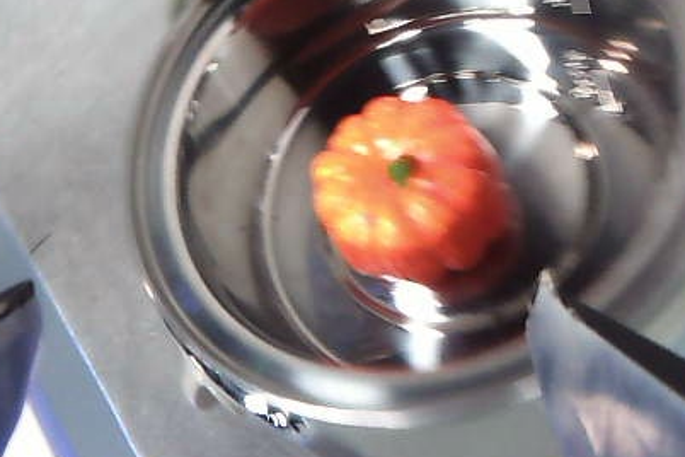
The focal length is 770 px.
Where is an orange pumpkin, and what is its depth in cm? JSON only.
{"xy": [413, 190], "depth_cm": 30.1}
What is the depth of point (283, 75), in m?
0.39
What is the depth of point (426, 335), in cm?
32.3
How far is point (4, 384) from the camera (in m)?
0.10
